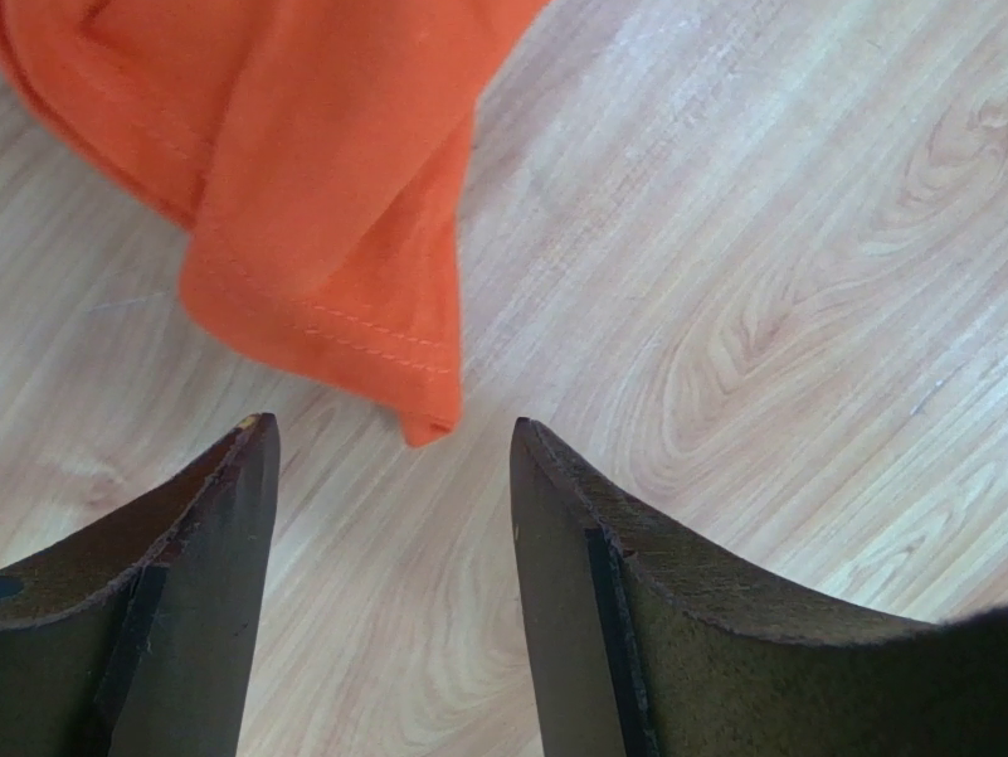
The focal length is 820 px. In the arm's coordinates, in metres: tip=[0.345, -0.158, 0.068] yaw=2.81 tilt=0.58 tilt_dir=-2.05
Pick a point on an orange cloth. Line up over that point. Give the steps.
Orange cloth: pixel (340, 260)
Where the gripper would land: (378, 363)
Error right in the picture ≈ -0.008 m
Error up in the picture ≈ 0.027 m
Picture right, in the arm's axes = (cos(yaw), sin(yaw)) = (cos(2.81), sin(2.81)) = (-0.946, 0.326)
Picture up, in the arm's axes = (-sin(yaw), cos(yaw)) = (-0.326, -0.946)
Move = error right × picture right + error up × picture up = -0.008 × (-0.946, 0.326) + 0.027 × (-0.326, -0.946) = (-0.001, -0.028) m
Goal = tip + move = (0.345, -0.158) + (-0.001, -0.028) = (0.344, -0.186) m
Distance to move = √((-0.001)² + (-0.028)²) = 0.028 m
Lined up to begin with (within 0.02 m)? 0.028 ≥ 0.02, so no
